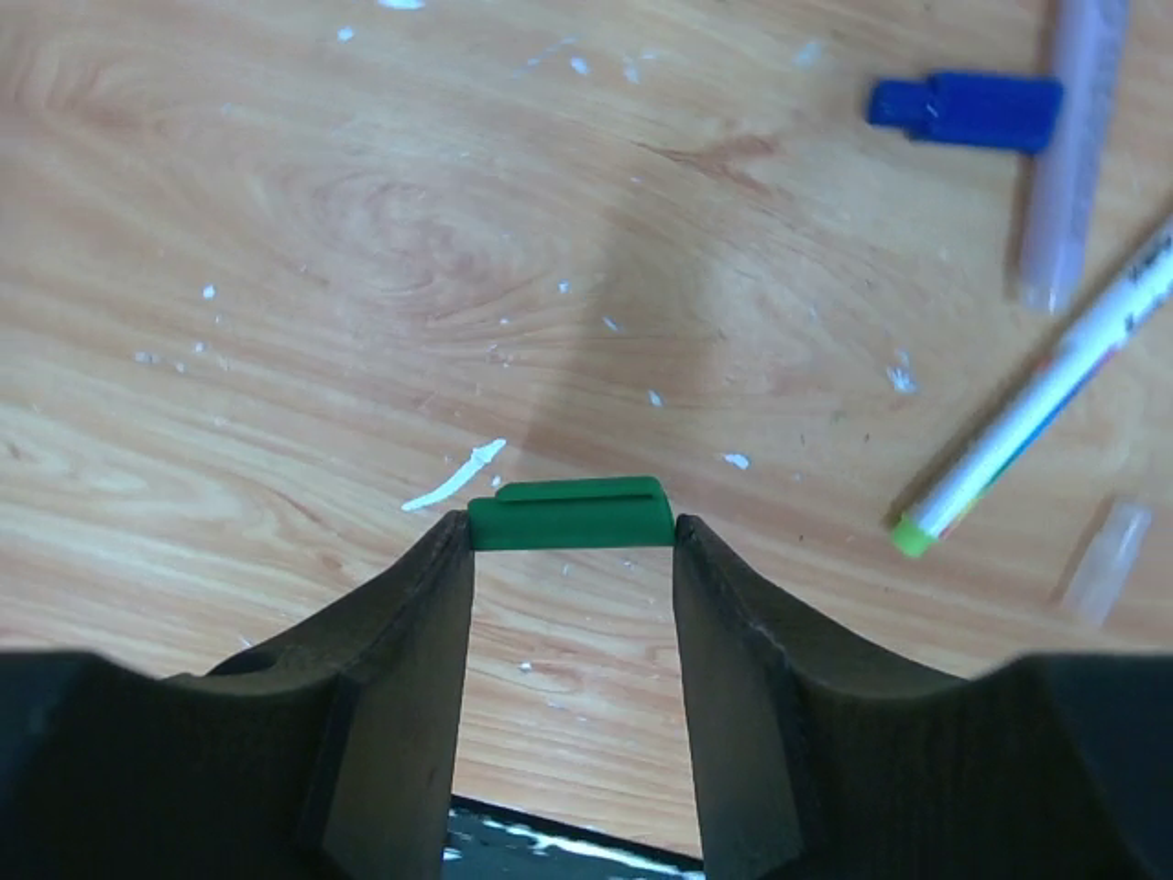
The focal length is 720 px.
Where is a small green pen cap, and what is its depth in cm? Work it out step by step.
Pixel: (620, 512)
Edge pixels: (470, 517), (669, 510)
Apparent size = √((669 − 470)² + (517 − 510)²) = 199 px
Physical size ≈ 3.9 cm
Depth = focal length × physical size ÷ apparent size = 720 × 3.9 ÷ 199 = 14.1 cm
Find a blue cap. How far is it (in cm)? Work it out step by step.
Pixel: (992, 110)
Edge pixels: (869, 103), (1056, 116)
Apparent size = √((1056 − 869)² + (116 − 103)²) = 187 px
Physical size ≈ 3.4 cm
Depth = focal length × physical size ÷ apparent size = 720 × 3.4 ÷ 187 = 13.1 cm
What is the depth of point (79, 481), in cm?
18.9
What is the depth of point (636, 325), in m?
0.166
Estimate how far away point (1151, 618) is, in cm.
18.9
